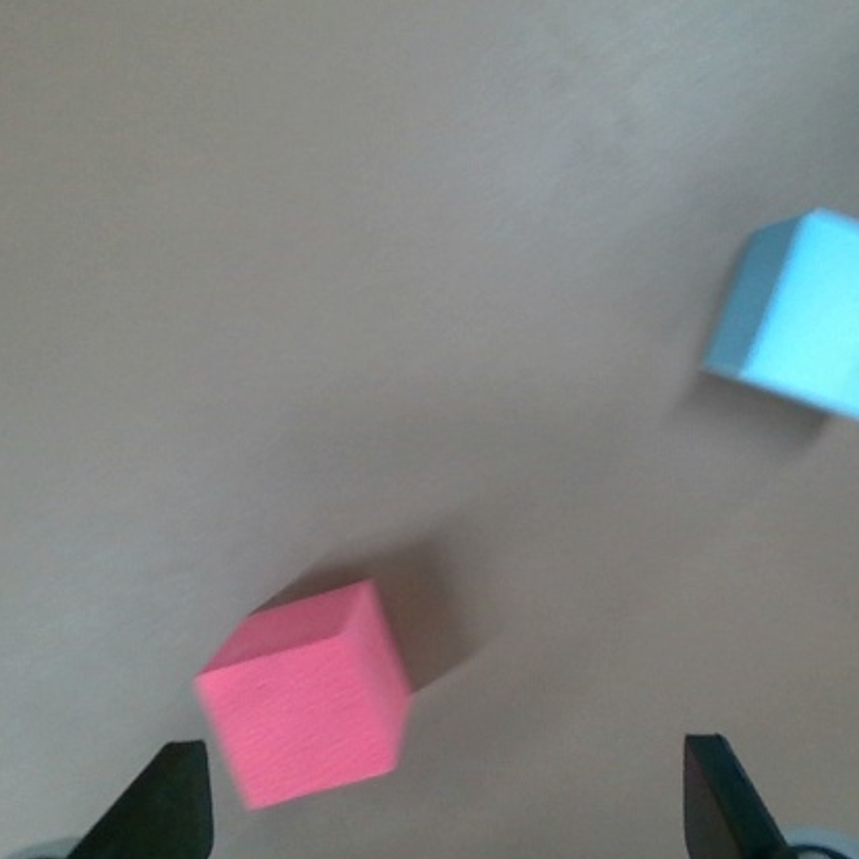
Question: I'd like to know the width of the red block. Give it in mm. Leave out the unit.
Answer: 85

